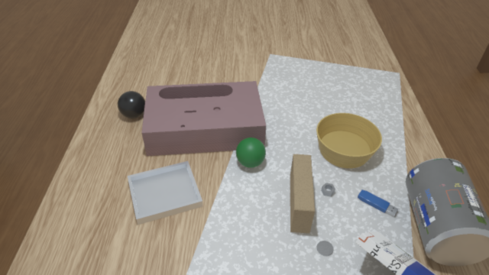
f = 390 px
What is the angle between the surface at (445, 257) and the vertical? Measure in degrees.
Approx. 0°
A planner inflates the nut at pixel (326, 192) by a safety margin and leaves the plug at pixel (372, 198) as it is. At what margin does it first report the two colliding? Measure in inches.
Approx. 1.2 in
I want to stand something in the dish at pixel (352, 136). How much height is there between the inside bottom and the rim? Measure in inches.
Approx. 1.1 in
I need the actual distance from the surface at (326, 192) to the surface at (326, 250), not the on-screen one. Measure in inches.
Approx. 3.3 in
